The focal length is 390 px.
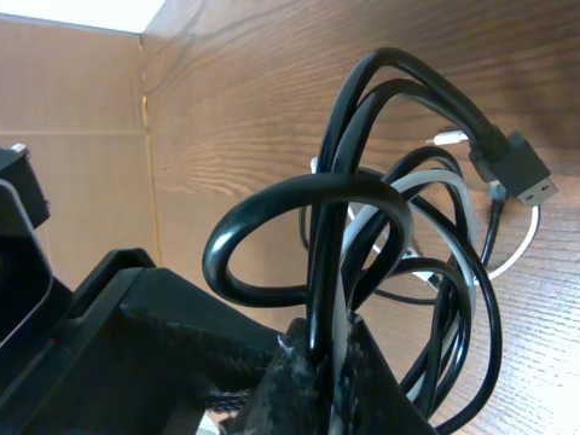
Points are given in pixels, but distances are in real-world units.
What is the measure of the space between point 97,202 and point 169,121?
10.52 inches

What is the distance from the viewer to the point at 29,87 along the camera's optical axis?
0.80m

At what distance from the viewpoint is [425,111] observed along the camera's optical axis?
0.871ft

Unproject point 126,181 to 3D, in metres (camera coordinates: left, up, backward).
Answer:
(0.366, 0.080, -0.907)

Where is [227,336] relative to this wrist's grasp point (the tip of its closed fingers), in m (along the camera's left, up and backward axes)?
(0.026, -0.002, -0.028)

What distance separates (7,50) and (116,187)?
1.043 ft

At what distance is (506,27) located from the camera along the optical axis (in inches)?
8.36

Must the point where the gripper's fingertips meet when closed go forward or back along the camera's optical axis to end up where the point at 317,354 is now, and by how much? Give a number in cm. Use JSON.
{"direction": "back", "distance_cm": 2.2}

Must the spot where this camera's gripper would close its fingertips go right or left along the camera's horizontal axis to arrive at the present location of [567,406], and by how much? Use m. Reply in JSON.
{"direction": "right", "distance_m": 0.148}

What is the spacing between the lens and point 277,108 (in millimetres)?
431

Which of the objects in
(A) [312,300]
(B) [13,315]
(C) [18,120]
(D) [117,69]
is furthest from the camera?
(D) [117,69]

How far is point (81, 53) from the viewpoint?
84.1cm

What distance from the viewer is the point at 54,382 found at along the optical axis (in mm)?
111

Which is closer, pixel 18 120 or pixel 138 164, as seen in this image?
pixel 18 120

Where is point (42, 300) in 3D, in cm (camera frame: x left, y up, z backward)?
(7.4, -2.5, -12.3)

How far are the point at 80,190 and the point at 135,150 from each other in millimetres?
144

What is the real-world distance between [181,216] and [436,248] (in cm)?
59.5

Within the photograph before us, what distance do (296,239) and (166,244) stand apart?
0.55 m

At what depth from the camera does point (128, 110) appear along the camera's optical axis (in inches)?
35.34

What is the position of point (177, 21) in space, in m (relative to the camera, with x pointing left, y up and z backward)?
(0.192, 0.335, -0.679)

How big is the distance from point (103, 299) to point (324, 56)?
0.963 ft

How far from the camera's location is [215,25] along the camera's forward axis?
1.792 ft

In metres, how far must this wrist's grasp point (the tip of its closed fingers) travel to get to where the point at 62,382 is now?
0.07

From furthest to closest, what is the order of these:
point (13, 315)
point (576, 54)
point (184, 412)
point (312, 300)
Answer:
1. point (576, 54)
2. point (184, 412)
3. point (13, 315)
4. point (312, 300)

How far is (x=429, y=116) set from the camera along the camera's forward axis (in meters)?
0.26

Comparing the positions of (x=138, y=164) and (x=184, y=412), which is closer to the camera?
(x=184, y=412)

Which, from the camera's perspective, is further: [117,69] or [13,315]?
[117,69]
